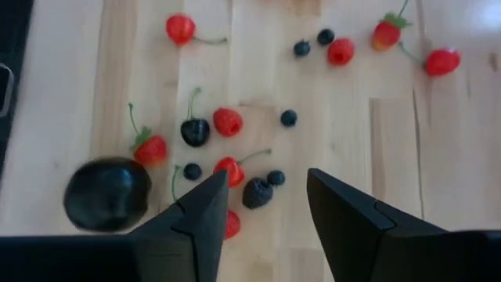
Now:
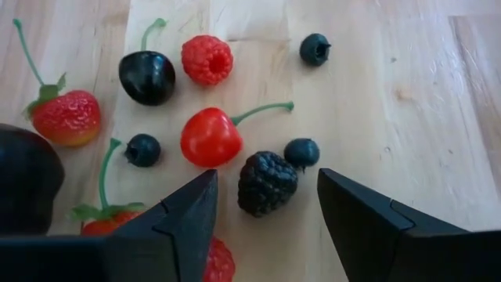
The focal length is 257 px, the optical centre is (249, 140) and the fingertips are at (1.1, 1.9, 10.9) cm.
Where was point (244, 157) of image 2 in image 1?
[246, 181]
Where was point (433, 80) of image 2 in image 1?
[353, 139]
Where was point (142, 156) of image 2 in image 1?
[193, 176]
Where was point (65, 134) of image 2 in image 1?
[152, 162]
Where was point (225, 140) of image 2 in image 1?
[236, 175]
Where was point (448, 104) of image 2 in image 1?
[358, 154]
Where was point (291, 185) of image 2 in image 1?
[269, 197]
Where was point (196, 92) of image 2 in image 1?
[220, 138]
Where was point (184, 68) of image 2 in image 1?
[215, 126]
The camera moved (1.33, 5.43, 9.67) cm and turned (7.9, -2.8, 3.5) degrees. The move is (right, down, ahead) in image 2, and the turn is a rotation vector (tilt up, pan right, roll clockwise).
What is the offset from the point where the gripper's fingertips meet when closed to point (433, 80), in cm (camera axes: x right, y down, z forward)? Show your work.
Same point in image 1: (353, 139)
Lens distortion: small
Without the rotation = (353, 139) rotated by (-7.9, 2.8, -3.5) degrees = (370, 168)
Shift in y = 168 - 80 = 88 px
Pixels from centre = 168 - 140 = 28 px
Depth = (focal length * move down - pixels from centre * move ahead) / shift = (257 * 5.43 - 28 * 9.67) / 88 = (1395.51 - 270.76) / 88 = 1124.75 / 88 = 12.8 cm
Right of the camera = (x - centre x) * depth / focal length = (433 - 249) * 12.8 / 257 = 9.2 cm
Down from the camera = (y - centre y) * depth / focal length = (80 - 140) * 12.8 / 257 = -3.0 cm
From the fingertips = (right, down, depth) - fingertips = (9.2, -3.0, 12.8) - (1.1, 1.9, 10.9) = (8.1, -4.9, 1.9) cm
Would the fingertips close on that exact spot? no
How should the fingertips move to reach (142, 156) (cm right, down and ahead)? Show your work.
Same point in image 1: (193, 176)
Lens distortion: small
Without the rotation = (193, 176) rotated by (-7.9, 2.8, -3.5) degrees = (208, 216)
Shift in x = 208 - 142 = 66 px
Pixels from centre = 208 - 249 = -41 px
Depth = (focal length * move right - pixels from centre * move ahead) / shift = (257 * 1.33 - (-41) * 9.67) / 66 = (341.81 - (-396.47)) / 66 = 738.28 / 66 = 11.2 cm
Right of the camera = (x - centre x) * depth / focal length = (142 - 249) * 11.2 / 257 = -4.7 cm
Down from the camera = (y - centre y) * depth / focal length = (156 - 140) * 11.2 / 257 = 0.7 cm
From the fingertips = (right, down, depth) - fingertips = (-4.7, 0.7, 11.2) - (1.1, 1.9, 10.9) = (-5.8, -1.2, 0.3) cm
Would the fingertips close on that exact spot? no
